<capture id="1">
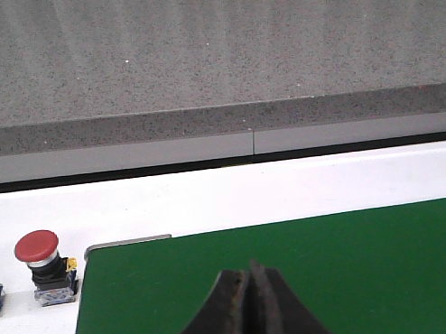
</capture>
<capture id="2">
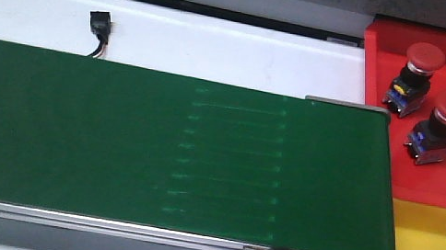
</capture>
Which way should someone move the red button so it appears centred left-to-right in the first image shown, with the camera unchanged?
Right
